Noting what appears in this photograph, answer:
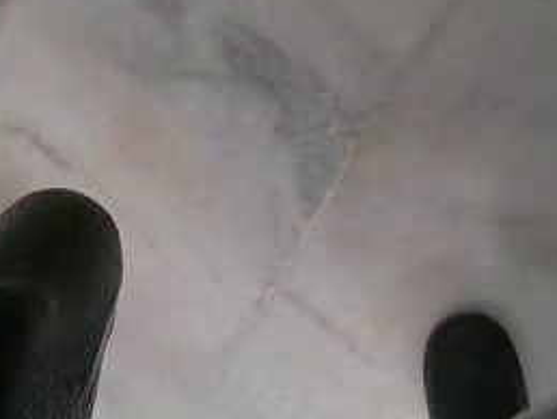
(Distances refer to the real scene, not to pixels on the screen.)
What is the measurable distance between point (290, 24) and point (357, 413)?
0.959 ft

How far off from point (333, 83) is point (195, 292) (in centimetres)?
18.7

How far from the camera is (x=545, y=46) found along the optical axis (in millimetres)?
638

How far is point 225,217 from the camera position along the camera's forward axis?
659mm

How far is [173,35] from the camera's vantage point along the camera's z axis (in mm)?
668

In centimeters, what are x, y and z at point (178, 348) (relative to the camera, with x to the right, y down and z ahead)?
(-7.5, 10.4, 65.9)

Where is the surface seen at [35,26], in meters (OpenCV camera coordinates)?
(-0.187, -0.140, 0.678)

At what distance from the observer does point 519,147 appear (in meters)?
0.640

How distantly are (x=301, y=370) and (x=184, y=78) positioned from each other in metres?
0.235

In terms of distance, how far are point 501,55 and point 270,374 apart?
290 millimetres

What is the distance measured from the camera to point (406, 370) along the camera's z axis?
0.644 meters

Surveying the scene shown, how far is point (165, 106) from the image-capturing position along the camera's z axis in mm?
668

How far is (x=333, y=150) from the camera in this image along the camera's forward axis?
0.652m

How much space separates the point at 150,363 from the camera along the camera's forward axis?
26.02 inches

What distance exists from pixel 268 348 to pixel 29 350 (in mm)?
588

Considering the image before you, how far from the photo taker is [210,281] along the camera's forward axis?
65.8cm

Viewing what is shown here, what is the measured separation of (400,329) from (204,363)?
0.484ft

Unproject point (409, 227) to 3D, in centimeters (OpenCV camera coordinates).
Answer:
(9.6, 1.3, 64.6)
